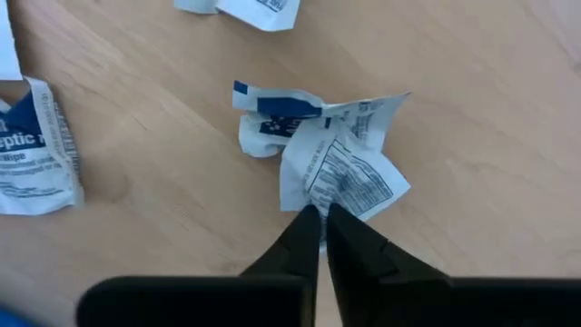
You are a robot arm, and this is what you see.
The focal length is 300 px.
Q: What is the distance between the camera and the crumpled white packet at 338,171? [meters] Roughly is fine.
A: 0.11m
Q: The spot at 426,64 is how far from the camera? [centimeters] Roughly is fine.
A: 10cm
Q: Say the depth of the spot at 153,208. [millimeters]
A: 109mm
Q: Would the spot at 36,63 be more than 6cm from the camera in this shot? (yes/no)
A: yes
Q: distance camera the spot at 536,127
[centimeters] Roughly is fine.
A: 11cm
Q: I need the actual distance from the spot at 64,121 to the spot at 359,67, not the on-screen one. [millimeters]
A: 102mm
